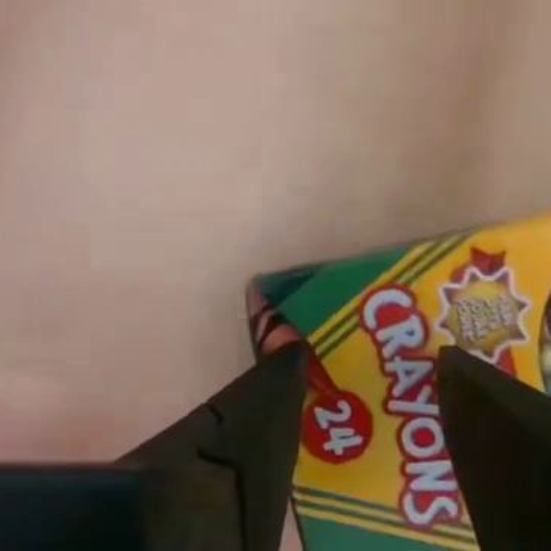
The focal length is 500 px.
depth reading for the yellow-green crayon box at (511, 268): 11.0 cm
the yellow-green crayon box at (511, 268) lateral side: right
